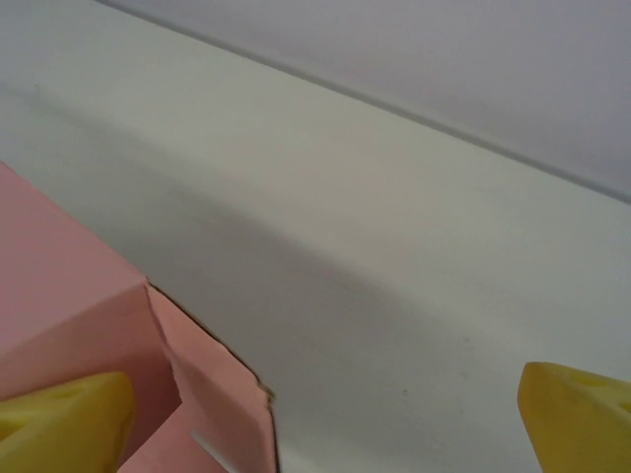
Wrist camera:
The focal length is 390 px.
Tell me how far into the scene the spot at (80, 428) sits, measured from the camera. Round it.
3 in
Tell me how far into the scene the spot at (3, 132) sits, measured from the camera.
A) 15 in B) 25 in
A
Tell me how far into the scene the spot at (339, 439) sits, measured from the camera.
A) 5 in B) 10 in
B
